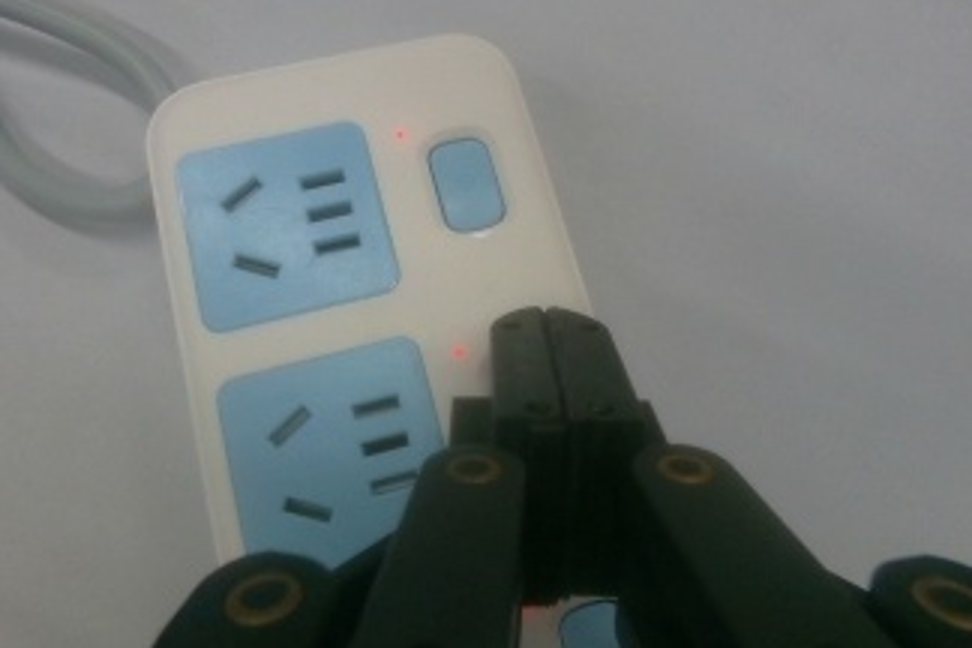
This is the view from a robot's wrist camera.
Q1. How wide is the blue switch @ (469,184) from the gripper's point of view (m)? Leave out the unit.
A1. 0.012

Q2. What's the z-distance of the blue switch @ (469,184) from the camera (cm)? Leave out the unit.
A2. 11.9

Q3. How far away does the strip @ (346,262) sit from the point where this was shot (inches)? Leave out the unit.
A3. 4.5

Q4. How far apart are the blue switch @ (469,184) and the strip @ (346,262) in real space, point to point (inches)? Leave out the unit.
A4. 1.0

